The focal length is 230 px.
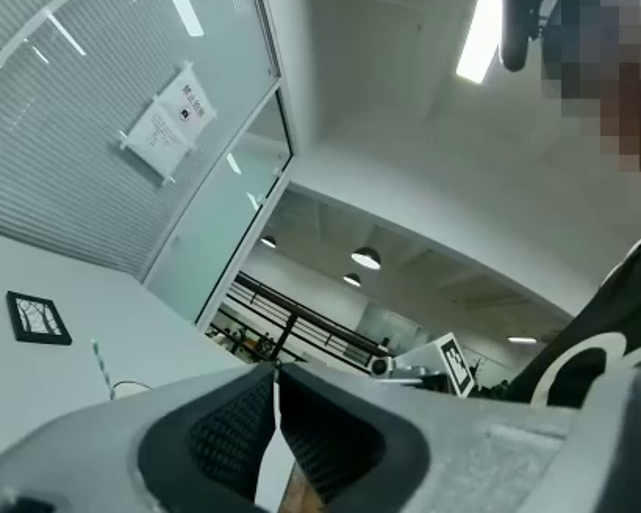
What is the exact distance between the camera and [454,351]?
0.249 metres

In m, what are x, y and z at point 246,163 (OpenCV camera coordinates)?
(-0.558, -0.726, 1.680)

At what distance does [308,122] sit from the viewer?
2163mm

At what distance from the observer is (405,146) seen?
2.536m

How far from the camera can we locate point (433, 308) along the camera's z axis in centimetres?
521.3

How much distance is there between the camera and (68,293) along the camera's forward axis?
0.412 metres

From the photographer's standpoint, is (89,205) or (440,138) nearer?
(89,205)

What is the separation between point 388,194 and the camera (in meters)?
2.389

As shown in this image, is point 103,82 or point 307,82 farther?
point 307,82

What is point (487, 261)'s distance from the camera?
7.256 feet

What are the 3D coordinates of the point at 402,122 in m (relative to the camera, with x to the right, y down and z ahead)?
(1.040, -1.597, 2.631)

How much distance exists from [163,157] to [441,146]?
2848mm

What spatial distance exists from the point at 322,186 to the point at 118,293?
2.090 m

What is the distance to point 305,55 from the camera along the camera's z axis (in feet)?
5.112

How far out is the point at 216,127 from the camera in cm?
112.9

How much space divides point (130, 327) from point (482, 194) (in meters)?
3.116

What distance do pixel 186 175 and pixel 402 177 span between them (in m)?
2.120

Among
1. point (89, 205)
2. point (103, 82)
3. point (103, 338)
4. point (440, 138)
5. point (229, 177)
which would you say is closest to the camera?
point (103, 338)

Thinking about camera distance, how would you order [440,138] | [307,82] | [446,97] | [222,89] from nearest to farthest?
1. [222,89]
2. [307,82]
3. [446,97]
4. [440,138]

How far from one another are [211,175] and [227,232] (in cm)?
68.9

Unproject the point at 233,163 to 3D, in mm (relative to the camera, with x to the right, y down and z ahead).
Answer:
(-600, -667, 1523)

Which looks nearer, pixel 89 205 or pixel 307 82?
pixel 89 205

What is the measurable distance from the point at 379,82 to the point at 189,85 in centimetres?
220.3
